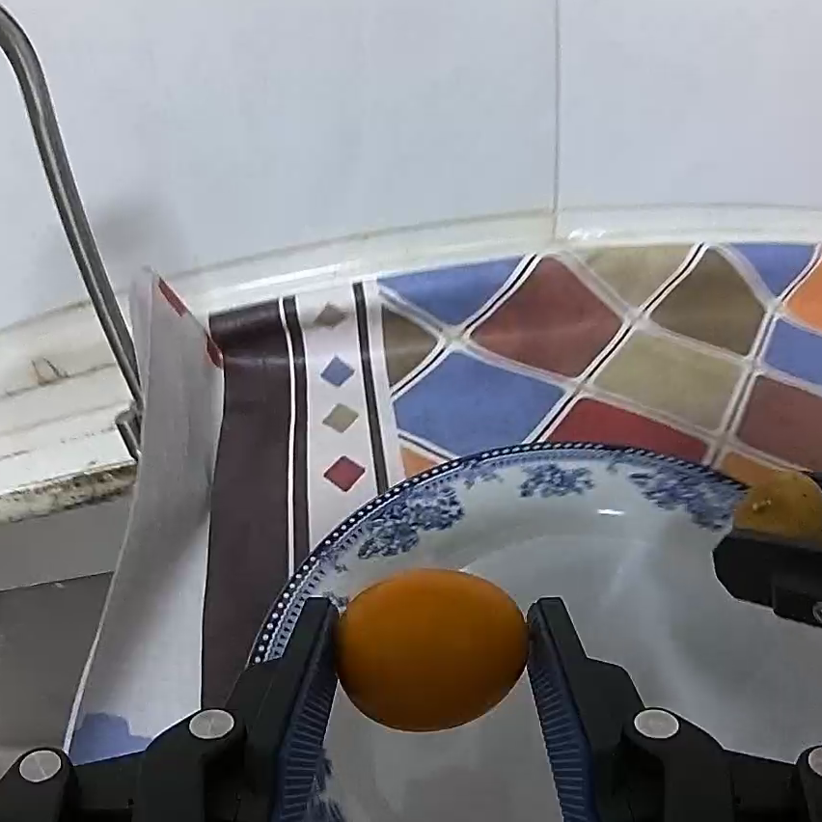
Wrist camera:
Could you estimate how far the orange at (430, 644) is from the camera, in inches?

3.9 in

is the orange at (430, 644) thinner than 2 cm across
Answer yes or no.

No

